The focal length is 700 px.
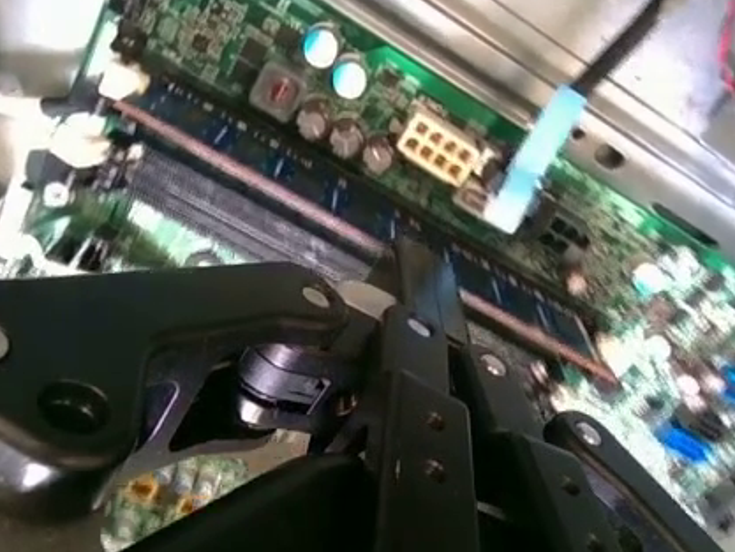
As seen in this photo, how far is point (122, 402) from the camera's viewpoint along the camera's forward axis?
7.3 cm

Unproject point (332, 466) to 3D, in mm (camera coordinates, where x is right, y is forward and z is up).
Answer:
(-4, 85, -23)

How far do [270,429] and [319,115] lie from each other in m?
0.09

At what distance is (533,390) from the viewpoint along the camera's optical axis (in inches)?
8.11

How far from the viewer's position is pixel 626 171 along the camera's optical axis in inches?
7.67

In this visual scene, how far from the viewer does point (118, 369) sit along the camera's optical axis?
0.253 feet

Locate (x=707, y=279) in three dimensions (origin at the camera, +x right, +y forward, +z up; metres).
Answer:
(0.099, 0.198, -0.001)

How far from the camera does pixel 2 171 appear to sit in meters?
0.20

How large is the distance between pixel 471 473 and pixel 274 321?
37 millimetres

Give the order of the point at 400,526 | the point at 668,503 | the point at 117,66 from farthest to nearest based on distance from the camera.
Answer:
the point at 117,66
the point at 668,503
the point at 400,526

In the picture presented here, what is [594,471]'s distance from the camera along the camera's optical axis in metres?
0.11

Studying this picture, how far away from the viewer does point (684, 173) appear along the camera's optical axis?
0.649ft

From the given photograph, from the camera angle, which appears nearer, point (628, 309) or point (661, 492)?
point (661, 492)

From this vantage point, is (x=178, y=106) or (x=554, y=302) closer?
(x=178, y=106)

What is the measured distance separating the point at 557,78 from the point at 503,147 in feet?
0.09

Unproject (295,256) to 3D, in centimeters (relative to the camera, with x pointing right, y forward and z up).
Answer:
(-2.0, 19.1, 0.5)

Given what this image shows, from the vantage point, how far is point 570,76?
0.19 meters

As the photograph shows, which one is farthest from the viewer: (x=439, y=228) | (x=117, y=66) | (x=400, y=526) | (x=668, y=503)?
(x=439, y=228)

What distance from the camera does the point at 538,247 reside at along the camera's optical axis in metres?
0.19

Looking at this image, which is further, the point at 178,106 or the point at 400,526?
the point at 178,106

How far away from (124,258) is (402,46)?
0.318ft

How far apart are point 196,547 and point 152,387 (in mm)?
27
